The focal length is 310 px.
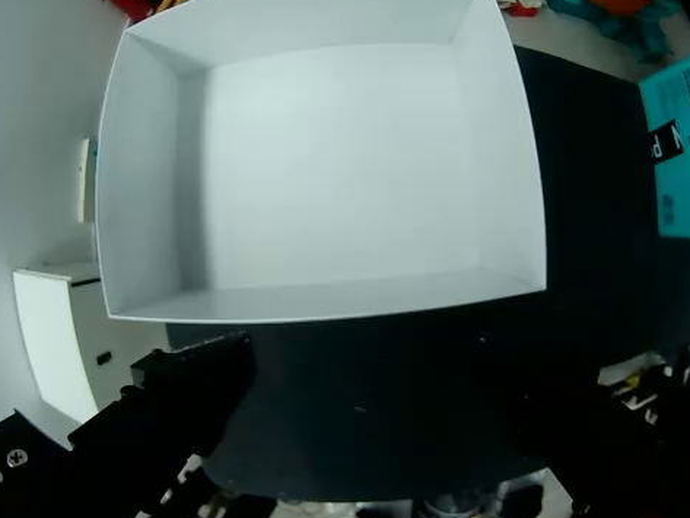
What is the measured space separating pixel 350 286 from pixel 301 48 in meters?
0.295

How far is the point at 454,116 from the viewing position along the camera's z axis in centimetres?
32.1

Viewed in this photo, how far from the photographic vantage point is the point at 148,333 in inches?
42.00

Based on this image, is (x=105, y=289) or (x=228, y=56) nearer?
(x=105, y=289)

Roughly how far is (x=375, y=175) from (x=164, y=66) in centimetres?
31.0

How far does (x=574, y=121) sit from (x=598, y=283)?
9.33 inches

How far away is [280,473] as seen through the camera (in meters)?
0.384

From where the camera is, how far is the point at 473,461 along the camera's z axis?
14.46 inches

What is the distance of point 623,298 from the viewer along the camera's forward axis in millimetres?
331

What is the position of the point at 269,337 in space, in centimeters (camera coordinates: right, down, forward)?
(-9.2, 9.6, 35.9)

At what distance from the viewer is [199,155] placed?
341 mm

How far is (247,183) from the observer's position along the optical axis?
34.2 cm

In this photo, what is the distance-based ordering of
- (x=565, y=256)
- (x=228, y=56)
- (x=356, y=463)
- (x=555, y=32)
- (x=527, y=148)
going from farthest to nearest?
(x=555, y=32) → (x=356, y=463) → (x=565, y=256) → (x=228, y=56) → (x=527, y=148)

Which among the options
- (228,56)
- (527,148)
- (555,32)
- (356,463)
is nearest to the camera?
(527,148)

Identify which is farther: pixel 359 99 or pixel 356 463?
pixel 356 463

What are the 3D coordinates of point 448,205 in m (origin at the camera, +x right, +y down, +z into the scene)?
(0.117, -0.060, 0.332)

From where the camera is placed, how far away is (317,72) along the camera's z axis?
32.3 centimetres

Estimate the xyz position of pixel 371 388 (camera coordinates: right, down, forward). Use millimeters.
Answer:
(30, 162, 360)

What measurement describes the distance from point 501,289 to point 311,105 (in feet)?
0.929

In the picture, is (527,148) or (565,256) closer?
(527,148)

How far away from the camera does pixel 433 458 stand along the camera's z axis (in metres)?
0.369

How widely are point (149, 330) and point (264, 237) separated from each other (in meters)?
1.067

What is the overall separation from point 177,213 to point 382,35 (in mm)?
338
